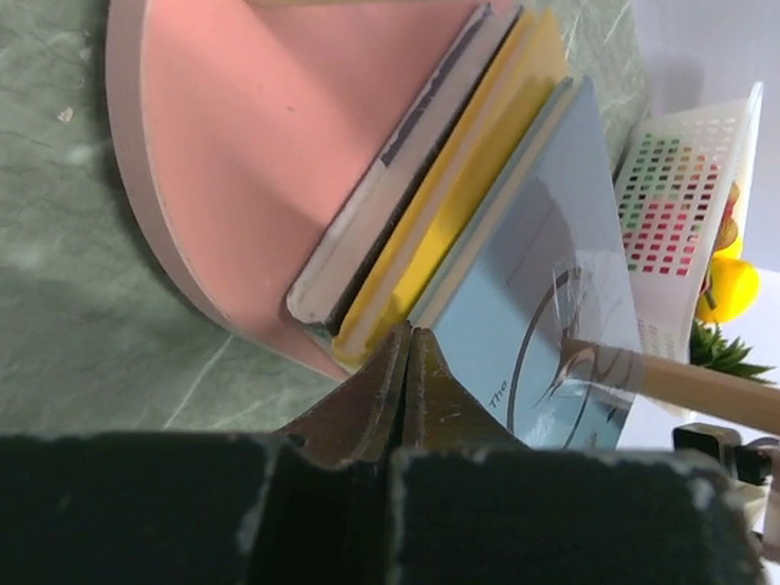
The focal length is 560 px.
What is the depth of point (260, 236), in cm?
16.1
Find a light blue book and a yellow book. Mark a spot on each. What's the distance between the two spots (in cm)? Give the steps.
Light blue book: at (527, 295), depth ≈ 20.4 cm
Yellow book: at (527, 69), depth ≈ 20.2 cm
Difference in the image plane ≈ 8.1 cm
Depth difference = 20.4 - 20.2 = 0.2 cm
Distance = sqrt(difference in the image plane^2 + depth difference^2) = sqrt(8.1^2 + 0.2^2) = 8.1 cm
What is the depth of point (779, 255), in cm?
76.6
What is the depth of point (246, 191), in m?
0.153
